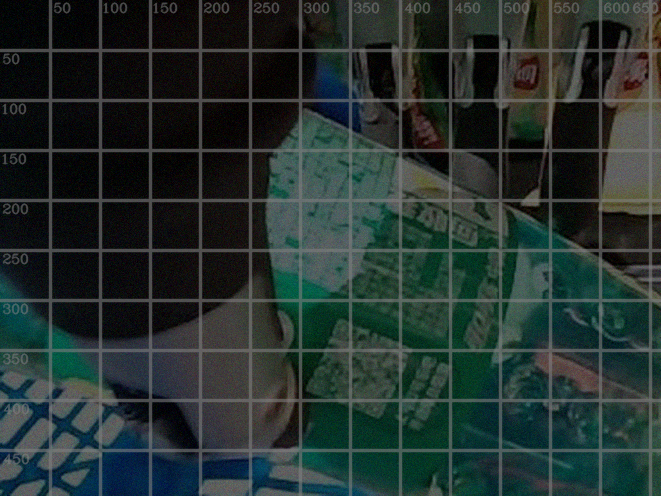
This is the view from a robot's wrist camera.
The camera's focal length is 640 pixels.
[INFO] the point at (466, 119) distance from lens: 18 cm
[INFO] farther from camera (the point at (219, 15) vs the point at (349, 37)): the point at (349, 37)
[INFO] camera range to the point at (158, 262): 7 cm
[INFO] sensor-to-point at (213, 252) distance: 7 cm
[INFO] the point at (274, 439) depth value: 10 cm
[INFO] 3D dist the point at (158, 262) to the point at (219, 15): 3 cm
